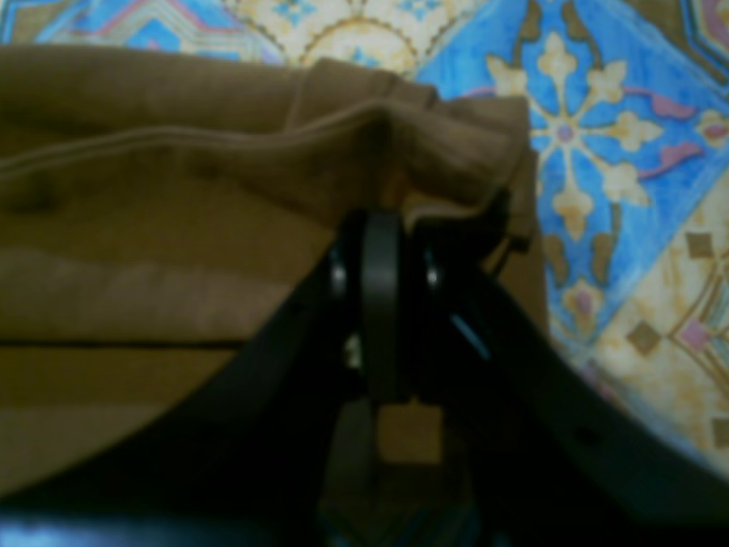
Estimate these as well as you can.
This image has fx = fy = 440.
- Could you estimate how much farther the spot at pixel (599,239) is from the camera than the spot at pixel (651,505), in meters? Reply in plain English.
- Just about 0.098 m.
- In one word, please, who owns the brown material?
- Unknown
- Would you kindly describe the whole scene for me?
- A dark gripper reaches in from the bottom of the view over brown, fabric-like material with folds and a seam. Beneath it is a surface with an ornate pattern in blue, cream and pink. The picture is rather dim and blurry.
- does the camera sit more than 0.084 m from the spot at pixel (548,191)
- Yes
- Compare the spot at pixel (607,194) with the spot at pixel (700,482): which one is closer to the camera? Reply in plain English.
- The spot at pixel (700,482) is the nearer one.
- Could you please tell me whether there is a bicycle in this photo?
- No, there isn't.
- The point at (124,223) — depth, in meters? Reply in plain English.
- Somewhere near 0.130 m.
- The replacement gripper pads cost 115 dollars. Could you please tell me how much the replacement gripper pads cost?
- 115 dollars
